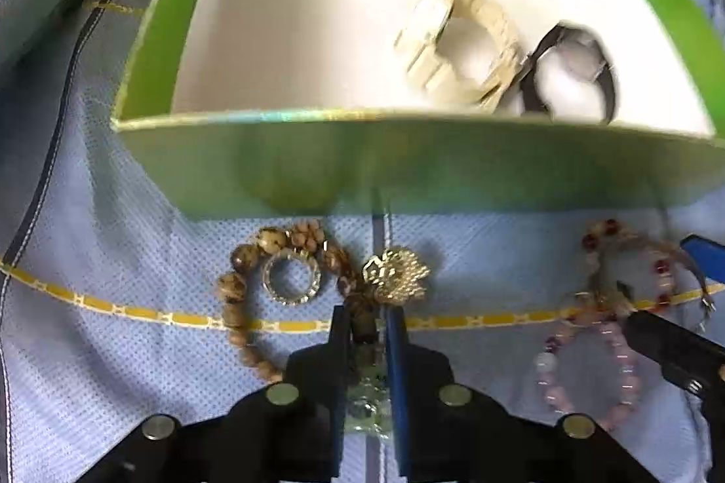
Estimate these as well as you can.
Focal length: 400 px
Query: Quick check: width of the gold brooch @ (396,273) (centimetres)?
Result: Close to 2.1 centimetres.
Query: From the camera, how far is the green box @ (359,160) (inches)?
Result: The camera is 4.5 inches from the green box @ (359,160).
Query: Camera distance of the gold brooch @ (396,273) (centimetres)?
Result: It's 14.4 centimetres away.
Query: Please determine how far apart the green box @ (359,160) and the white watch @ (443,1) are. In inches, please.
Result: Close to 3.7 inches.
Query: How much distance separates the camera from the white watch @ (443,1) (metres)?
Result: I'd say 0.155 metres.
